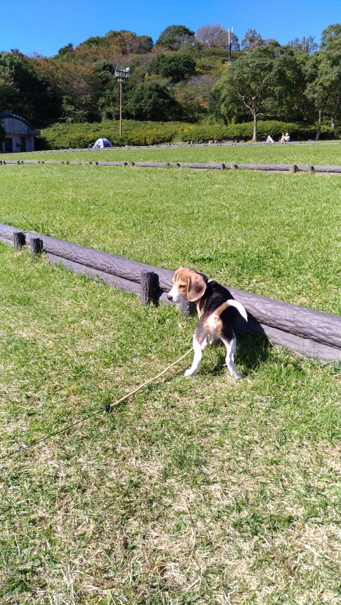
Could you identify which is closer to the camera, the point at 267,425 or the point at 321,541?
the point at 321,541

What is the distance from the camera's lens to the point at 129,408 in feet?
9.03

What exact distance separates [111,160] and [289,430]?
19.6 m

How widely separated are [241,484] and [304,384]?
0.95m

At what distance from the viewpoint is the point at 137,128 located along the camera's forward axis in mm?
44812

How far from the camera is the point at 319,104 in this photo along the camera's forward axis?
40.1 meters

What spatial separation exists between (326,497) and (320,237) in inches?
159

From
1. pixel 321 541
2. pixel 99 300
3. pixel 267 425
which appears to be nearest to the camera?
pixel 321 541

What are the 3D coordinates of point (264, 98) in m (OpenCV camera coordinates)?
(8.87, -19.25, 37.41)

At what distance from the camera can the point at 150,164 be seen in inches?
583

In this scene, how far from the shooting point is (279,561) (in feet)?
5.74

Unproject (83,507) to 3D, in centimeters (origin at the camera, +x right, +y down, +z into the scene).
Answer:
(-46, 107, 207)

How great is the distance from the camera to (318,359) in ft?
9.68

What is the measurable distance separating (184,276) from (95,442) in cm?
129

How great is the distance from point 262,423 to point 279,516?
25.7 inches

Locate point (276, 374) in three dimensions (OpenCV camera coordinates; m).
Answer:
(0.77, 0.53, 2.89)

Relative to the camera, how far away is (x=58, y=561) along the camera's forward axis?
5.96ft

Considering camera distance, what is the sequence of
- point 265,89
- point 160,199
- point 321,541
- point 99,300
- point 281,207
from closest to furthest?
point 321,541
point 99,300
point 281,207
point 160,199
point 265,89

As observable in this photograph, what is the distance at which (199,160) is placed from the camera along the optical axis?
653 inches

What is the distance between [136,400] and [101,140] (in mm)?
37897

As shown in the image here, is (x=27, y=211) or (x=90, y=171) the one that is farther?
(x=90, y=171)

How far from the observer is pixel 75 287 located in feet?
15.3
